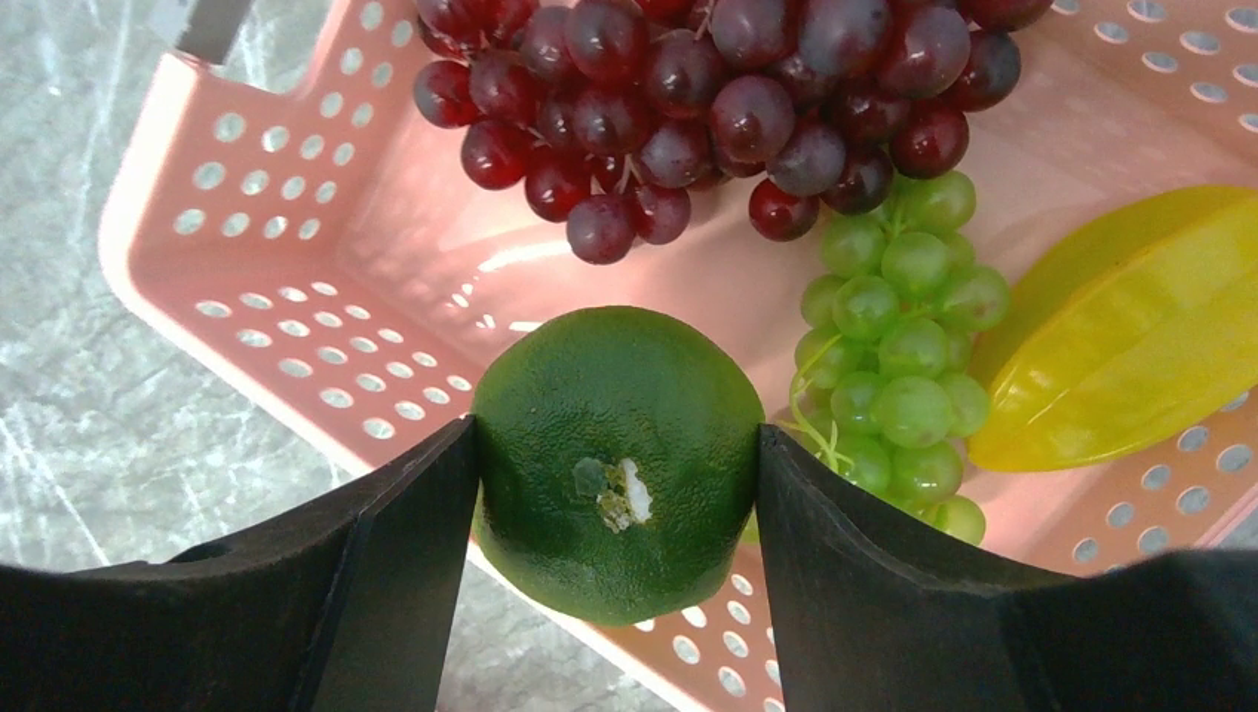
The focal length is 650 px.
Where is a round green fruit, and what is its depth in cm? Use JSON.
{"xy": [594, 386], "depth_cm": 12.8}
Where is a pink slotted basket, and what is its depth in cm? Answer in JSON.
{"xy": [267, 252], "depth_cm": 20.6}
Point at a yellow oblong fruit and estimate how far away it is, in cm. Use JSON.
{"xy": [1128, 327], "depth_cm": 15.9}
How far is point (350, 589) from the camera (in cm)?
8.1
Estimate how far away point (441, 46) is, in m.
0.197
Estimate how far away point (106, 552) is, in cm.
29.8
